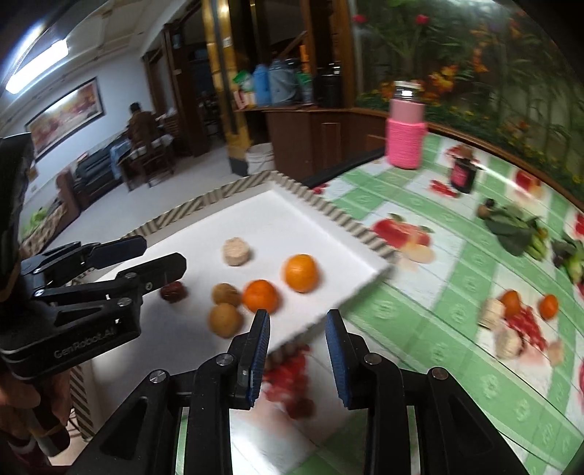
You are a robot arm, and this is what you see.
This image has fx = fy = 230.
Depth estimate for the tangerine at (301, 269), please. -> Approximately 193 millimetres.
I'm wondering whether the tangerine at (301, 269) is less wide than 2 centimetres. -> No
